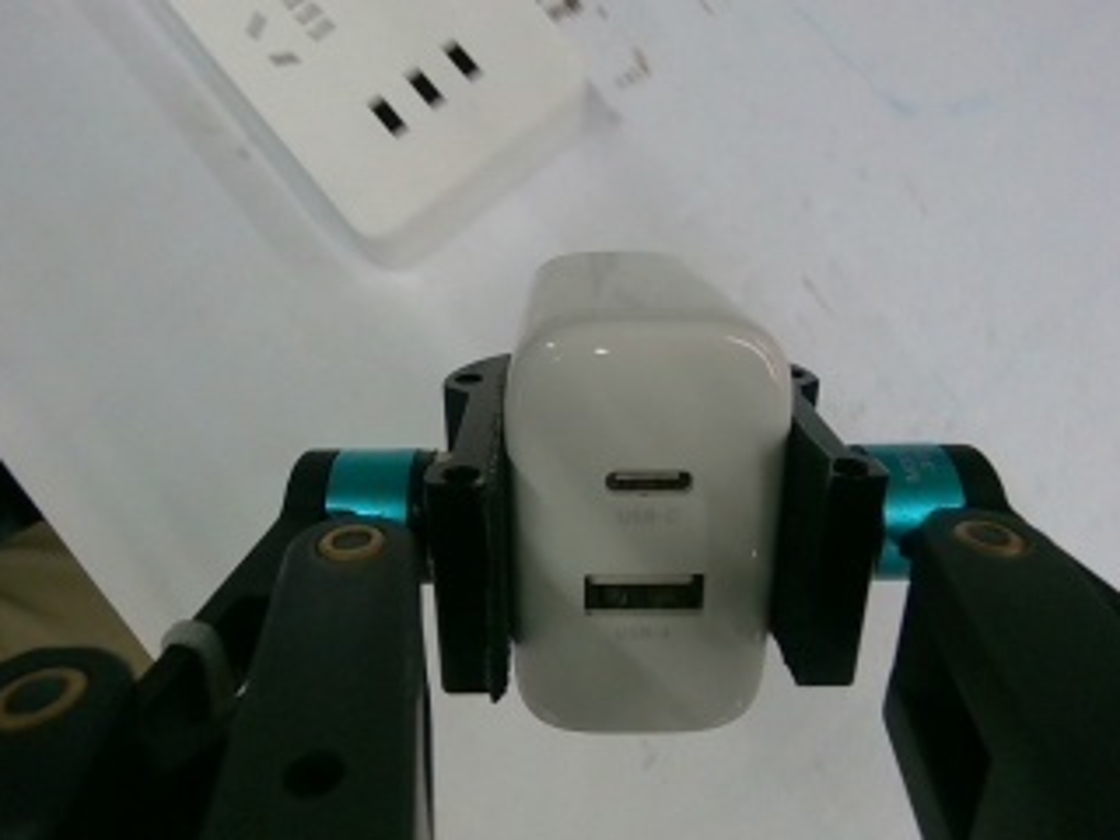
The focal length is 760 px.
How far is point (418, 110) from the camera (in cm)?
22.4
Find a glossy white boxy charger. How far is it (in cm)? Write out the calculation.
Position in the image: (649, 376)
Endpoints: (512, 491), (778, 491)
Size in pixels = 778 - 512 = 266 px
True size ~ 3.2 cm
Distance = focal length * true size / size in pixels = 760 * 3.2 / 266 = 9.1 cm
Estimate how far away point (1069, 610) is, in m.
0.063
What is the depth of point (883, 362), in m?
0.248
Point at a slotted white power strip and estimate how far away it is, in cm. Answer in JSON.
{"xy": [411, 96], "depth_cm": 22.4}
